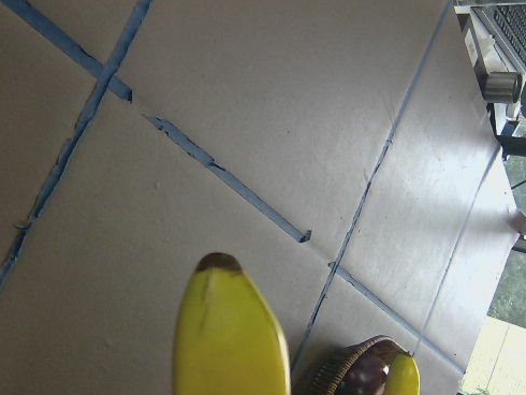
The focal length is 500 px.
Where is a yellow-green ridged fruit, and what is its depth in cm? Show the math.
Pixel: (231, 377)
Opposite edges: (174, 357), (287, 357)
Span in pixels = 287 - 174 = 113 px
Actual span ≈ 3.4 cm
Distance = focal length · actual span / span in pixels = 500 · 3.4 / 113 = 15.0 cm
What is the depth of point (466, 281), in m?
1.010
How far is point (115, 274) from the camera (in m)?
0.370
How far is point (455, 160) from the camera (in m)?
0.814
